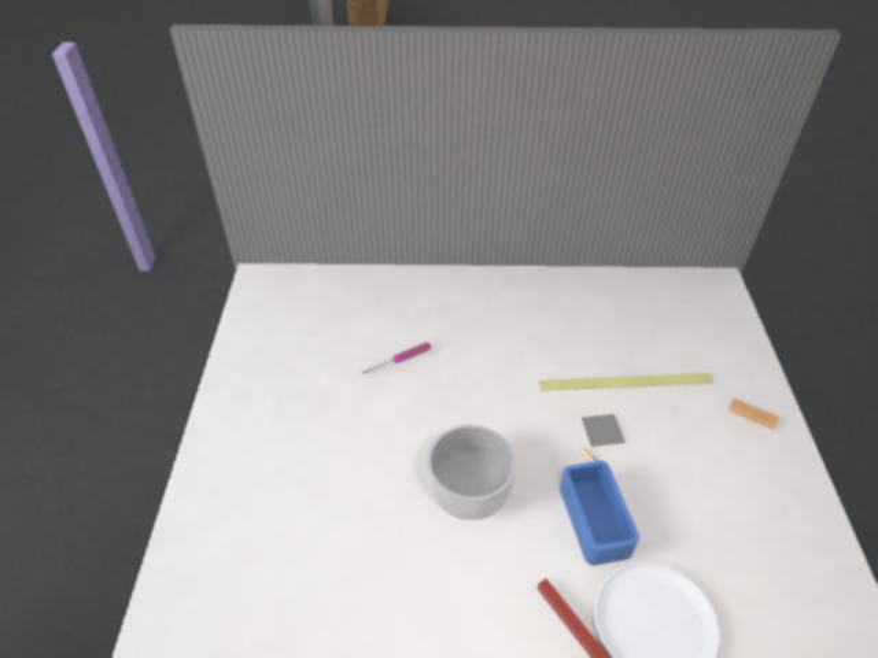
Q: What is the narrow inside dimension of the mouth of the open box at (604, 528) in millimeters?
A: 52
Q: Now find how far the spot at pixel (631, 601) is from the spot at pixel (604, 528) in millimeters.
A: 99
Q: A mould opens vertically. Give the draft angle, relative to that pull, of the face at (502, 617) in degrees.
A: 90
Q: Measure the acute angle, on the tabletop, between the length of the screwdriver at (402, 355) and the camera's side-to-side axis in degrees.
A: 30
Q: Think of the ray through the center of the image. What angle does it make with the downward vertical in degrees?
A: 44
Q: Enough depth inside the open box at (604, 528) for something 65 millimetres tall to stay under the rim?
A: Nope
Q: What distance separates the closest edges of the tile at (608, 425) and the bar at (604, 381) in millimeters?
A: 54
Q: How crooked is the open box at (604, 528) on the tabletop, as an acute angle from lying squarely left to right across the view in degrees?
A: 79
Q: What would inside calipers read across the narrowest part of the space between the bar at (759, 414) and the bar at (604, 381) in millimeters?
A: 40
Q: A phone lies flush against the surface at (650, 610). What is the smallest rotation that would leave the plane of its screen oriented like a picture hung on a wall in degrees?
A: 90
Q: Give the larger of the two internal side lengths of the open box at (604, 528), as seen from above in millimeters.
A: 113
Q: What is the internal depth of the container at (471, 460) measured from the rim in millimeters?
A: 56
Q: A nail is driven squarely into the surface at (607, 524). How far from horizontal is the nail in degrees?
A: 90
